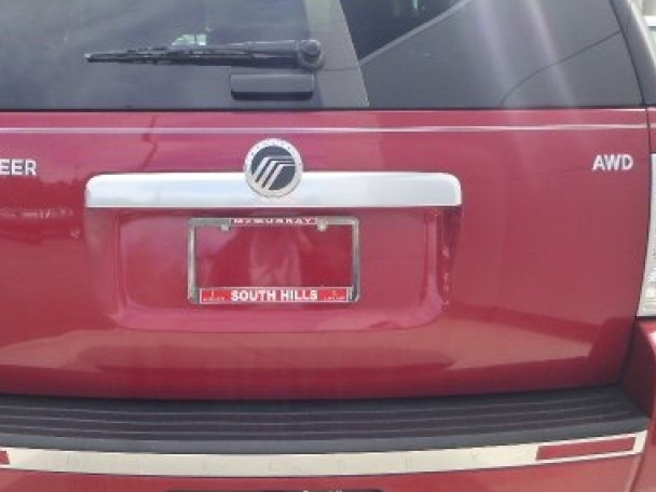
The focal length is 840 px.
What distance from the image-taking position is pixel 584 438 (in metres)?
1.88

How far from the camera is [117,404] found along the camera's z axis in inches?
74.4

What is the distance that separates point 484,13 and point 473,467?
1006 mm

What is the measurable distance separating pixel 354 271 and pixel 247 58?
20.6 inches

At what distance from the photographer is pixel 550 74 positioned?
1894 mm

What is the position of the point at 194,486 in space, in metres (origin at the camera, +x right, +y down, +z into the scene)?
(-0.28, 0.51, 1.79)

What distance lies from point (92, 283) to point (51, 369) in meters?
0.23

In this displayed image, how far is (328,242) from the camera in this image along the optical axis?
182 cm

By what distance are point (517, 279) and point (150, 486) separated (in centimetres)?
92

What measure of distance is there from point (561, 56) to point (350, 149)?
544 millimetres

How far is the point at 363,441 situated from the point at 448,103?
754 mm

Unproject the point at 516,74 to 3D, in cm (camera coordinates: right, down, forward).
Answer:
(42, -38, 188)

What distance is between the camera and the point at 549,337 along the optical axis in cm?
195

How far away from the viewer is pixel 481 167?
1.84 m

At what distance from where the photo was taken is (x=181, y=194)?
5.75 feet

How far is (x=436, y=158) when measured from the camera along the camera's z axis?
1824 mm

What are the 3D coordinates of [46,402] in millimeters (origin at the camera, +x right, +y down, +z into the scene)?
(-637, 355, 1878)

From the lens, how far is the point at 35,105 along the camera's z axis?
1.78m
